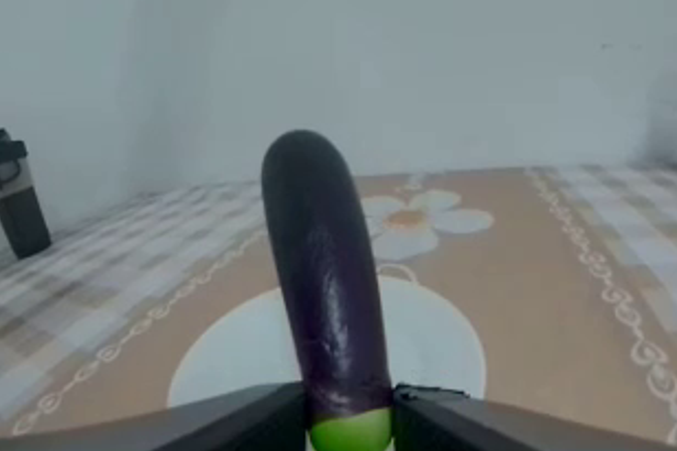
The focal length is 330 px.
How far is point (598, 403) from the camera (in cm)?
11.9
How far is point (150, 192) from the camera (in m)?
0.73
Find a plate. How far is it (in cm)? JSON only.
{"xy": [220, 350], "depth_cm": 18.2}
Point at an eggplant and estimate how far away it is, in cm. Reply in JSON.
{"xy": [324, 256], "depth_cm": 10.6}
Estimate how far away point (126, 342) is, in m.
0.21
